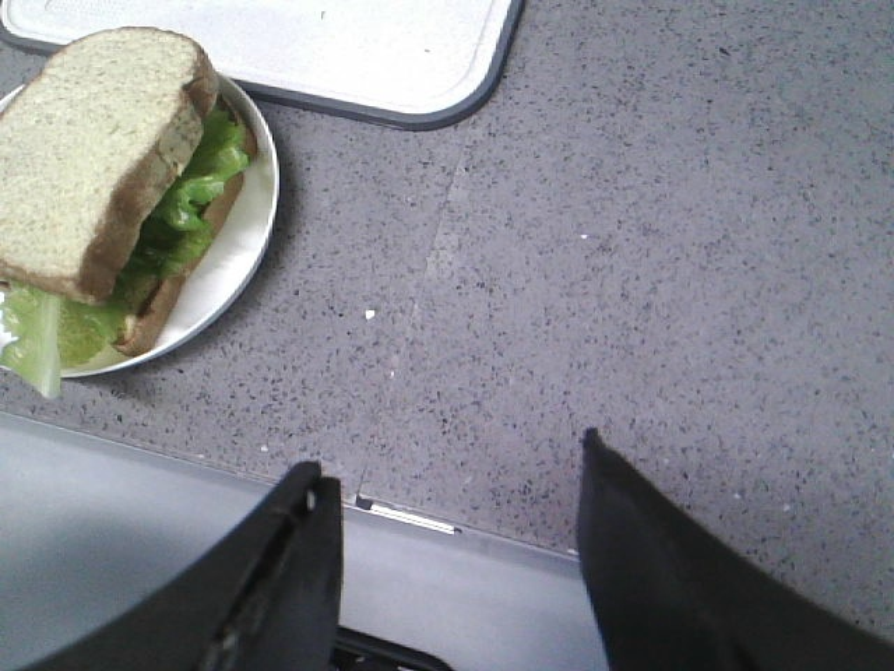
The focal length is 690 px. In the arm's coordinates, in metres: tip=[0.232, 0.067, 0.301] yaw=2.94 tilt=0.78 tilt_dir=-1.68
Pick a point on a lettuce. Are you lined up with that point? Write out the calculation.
Lettuce: pixel (60, 334)
Going straight down, the gripper lands at: (504, 576)
Error right in the picture ≈ -0.183 m
Error up in the picture ≈ 0.099 m
Picture right, in the arm's axes = (cos(yaw), sin(yaw)) = (cos(2.94), sin(2.94)) = (-0.980, 0.200)
Picture up, in the arm's axes = (-sin(yaw), cos(yaw)) = (-0.200, -0.980)
Move = error right · picture right + error up · picture up = -0.183 · (-0.980, 0.200) + 0.099 · (-0.200, -0.980) = (0.160, -0.134) m
Target = tip + move = (0.232, 0.067) + (0.160, -0.134) = (0.392, -0.067) m
Length of the move = √(0.160² + (-0.134)²) = 0.209 m
Lined up (within 0.02 m)? 0.209 ≥ 0.02, so no
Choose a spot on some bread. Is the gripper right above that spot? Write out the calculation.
Bread: pixel (73, 215)
Going straight down, the gripper lands at: (504, 576)
Error right in the picture ≈ -0.165 m
Error up in the picture ≈ 0.139 m
Picture right, in the arm's axes = (cos(yaw), sin(yaw)) = (cos(2.94), sin(2.94)) = (-0.980, 0.200)
Picture up, in the arm's axes = (-sin(yaw), cos(yaw)) = (-0.200, -0.980)
Move = error right · picture right + error up · picture up = -0.165 · (-0.980, 0.200) + 0.139 · (-0.200, -0.980) = (0.134, -0.169) m
Target = tip + move = (0.232, 0.067) + (0.134, -0.169) = (0.366, -0.102) m
Length of the move = √(0.134² + (-0.169)²) = 0.216 m
Lined up (within 0.02 m)? 0.216 ≥ 0.02, so no
